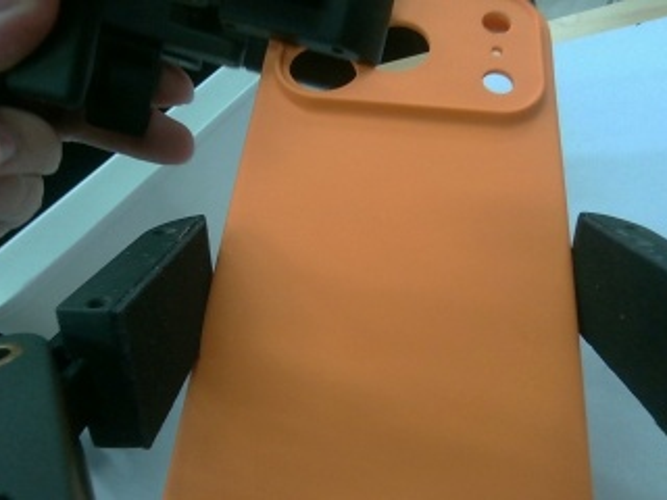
<question>What depth does the camera see the case at (386,313) at?</question>
<answer>3.4 in.</answer>
<question>I'd like the distance from the camera to the spot at (78,326).</question>
<answer>2.5 in.</answer>
<question>I'd like to know the distance between the spot at (105,117) and the case at (386,313).</question>
<answer>5.0 in.</answer>
<question>Let me check the distance from the spot at (78,326) to the spot at (505,469).</question>
<answer>2.8 in.</answer>
<question>I'd like to know which is nearer the camera: the spot at (9,96) or the spot at (242,294).</question>
<answer>The spot at (242,294).</answer>
<question>Would you say the spot at (545,305) sits under 2 in away from the camera? Write 1 for yes and 0 for no.</question>
<answer>0</answer>
<question>distance the spot at (9,96) and the spot at (545,305)</question>
<answer>6.2 in.</answer>
